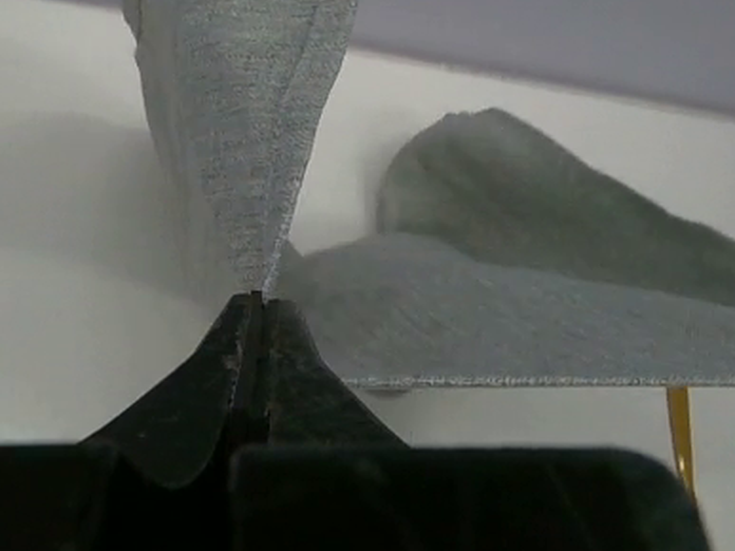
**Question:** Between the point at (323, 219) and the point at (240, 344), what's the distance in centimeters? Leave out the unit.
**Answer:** 45.6

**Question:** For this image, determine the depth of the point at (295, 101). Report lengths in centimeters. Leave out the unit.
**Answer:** 19.5

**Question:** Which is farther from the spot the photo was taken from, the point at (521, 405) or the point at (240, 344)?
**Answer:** point at (521, 405)

